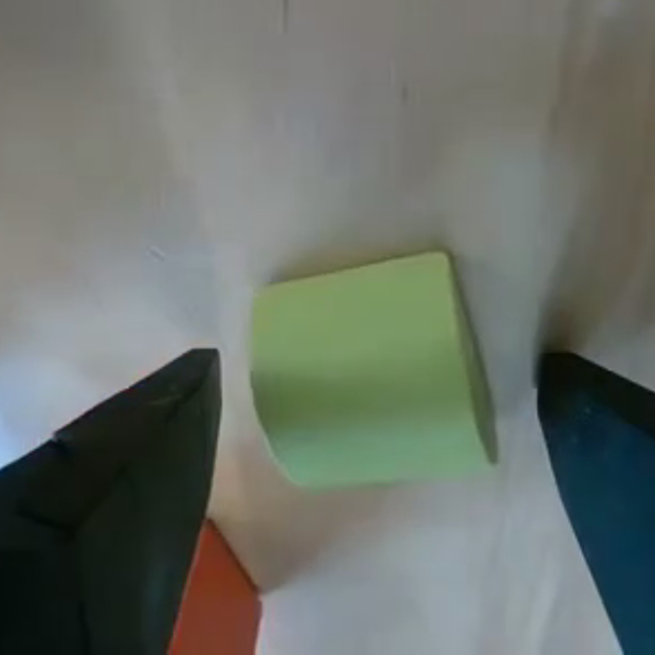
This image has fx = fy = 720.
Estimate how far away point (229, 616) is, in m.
0.140
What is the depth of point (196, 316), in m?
0.111
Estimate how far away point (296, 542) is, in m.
0.141
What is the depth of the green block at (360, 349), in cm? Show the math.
True span ≈ 3.0 cm
Endpoints: (344, 268), (389, 483)
Apparent span = √((389 - 344)² + (483 - 268)²) = 220 px
Depth = focal length × true span / apparent span = 720 × 3.0 / 220 = 9.8 cm
